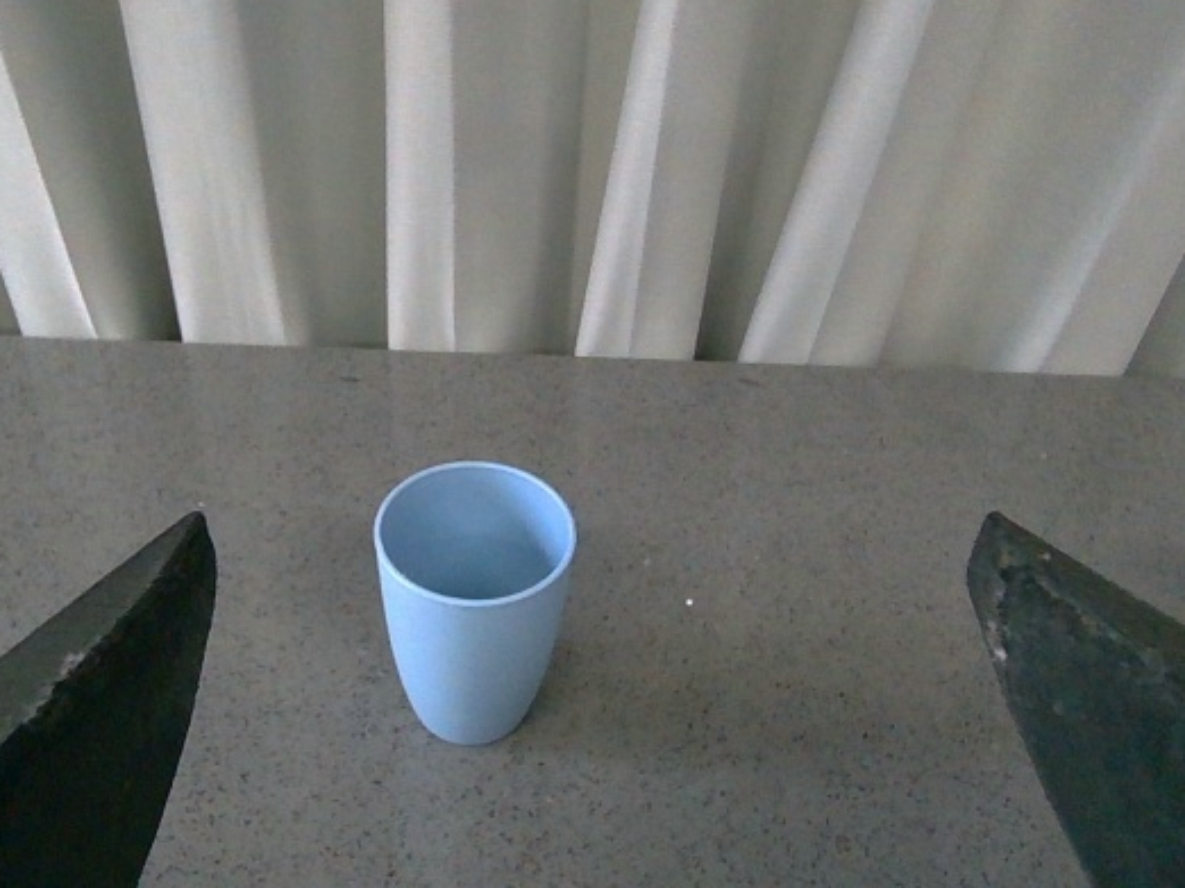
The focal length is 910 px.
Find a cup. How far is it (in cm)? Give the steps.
Position in the image: (471, 534)
Opposite edges: (475, 462), (475, 743)
Apparent size = 743 − 462 = 281 px
Physical size ≈ 11.9 cm
Depth = focal length × physical size / apparent size = 910 × 11.9 / 281 = 38.5 cm
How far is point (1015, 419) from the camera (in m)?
0.608
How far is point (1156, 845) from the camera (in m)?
0.075
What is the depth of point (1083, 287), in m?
0.607
